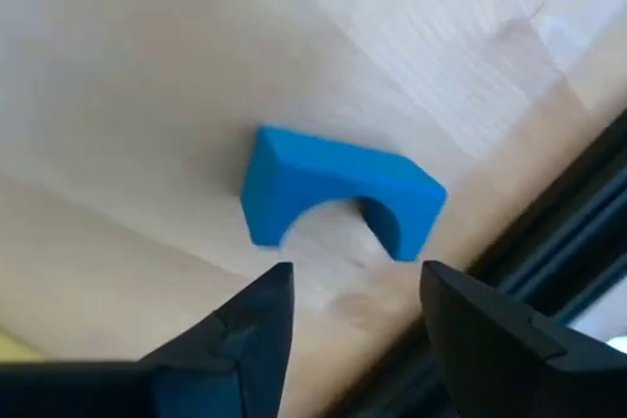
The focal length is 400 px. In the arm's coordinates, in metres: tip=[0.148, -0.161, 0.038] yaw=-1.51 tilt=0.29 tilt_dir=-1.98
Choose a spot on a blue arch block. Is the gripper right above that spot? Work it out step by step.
Blue arch block: pixel (336, 190)
Where the gripper would land: (309, 204)
Error right in the picture ≈ 0.002 m
Error up in the picture ≈ 0.018 m
Picture right, in the arm's axes = (cos(yaw), sin(yaw)) = (cos(-1.51), sin(-1.51)) = (0.061, -0.998)
Picture up, in the arm's axes = (-sin(yaw), cos(yaw)) = (0.998, 0.061)
Move = error right × picture right + error up × picture up = 0.002 × (0.061, -0.998) + 0.018 × (0.998, 0.061) = (0.018, -0.001) m
New position = tip + move = (0.148, -0.161) + (0.018, -0.001) = (0.166, -0.162) m
Length of the move = √(0.018² + (-0.001)²) = 0.018 m
Lined up (within 0.02 m)? 0.018 < 0.02, so yes
